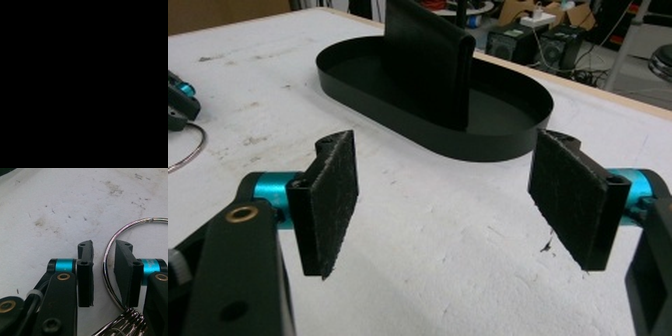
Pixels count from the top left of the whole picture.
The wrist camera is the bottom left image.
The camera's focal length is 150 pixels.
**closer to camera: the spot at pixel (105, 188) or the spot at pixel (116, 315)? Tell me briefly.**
Pretty sure it's the spot at pixel (116, 315).

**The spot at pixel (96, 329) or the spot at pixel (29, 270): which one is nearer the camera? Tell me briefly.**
The spot at pixel (96, 329), by the look of it.

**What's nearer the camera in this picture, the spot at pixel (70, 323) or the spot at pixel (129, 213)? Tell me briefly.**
The spot at pixel (70, 323), by the look of it.

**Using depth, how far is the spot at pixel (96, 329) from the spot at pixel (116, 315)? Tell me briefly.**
Close to 15 mm.

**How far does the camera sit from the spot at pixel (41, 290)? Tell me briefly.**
Estimated at 72 mm.

